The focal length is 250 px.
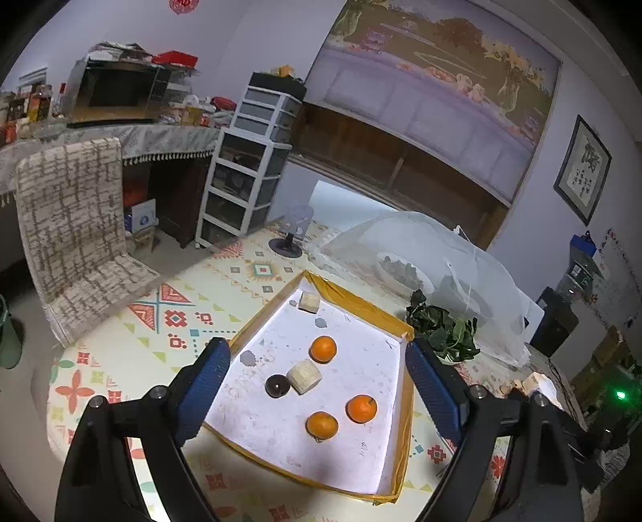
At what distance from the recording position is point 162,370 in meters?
0.222

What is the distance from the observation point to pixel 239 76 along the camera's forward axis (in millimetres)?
1325

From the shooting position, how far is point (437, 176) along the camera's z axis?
4.548 ft

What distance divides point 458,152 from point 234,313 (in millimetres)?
1495

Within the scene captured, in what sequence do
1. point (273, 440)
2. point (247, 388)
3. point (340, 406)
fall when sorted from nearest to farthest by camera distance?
1. point (273, 440)
2. point (247, 388)
3. point (340, 406)

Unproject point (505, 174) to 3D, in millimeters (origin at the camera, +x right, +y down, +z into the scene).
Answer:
(1174, -614, 1125)

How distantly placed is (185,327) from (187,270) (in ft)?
0.417

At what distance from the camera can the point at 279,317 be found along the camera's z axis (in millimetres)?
373

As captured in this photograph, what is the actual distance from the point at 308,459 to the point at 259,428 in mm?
62

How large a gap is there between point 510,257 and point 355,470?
67.52 inches

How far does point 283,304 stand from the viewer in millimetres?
397

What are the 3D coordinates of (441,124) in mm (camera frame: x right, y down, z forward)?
(732, -881, 1141)

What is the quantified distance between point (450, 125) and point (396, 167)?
467 mm

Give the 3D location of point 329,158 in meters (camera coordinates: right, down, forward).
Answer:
(0.077, -0.793, 1.582)

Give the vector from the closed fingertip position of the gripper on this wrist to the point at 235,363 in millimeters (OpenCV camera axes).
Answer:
(-100, 76, 143)

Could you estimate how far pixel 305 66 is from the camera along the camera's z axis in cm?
121.0

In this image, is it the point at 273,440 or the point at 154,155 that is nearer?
the point at 273,440

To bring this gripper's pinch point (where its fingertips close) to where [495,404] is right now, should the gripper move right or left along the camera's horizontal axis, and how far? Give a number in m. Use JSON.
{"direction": "right", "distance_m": 0.060}

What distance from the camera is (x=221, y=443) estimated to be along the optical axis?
0.612 feet

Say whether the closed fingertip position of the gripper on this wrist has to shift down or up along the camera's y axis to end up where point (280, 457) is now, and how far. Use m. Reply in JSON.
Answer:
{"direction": "down", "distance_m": 0.153}

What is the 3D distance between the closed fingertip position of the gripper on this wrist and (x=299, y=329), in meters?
0.247

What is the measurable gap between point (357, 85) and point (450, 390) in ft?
5.390

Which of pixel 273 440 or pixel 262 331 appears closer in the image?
pixel 273 440

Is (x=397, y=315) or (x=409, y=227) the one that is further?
(x=409, y=227)

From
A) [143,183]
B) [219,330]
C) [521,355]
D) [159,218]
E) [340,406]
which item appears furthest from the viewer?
[159,218]

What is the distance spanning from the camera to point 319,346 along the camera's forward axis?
32.1 centimetres

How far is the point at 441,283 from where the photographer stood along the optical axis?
598 millimetres
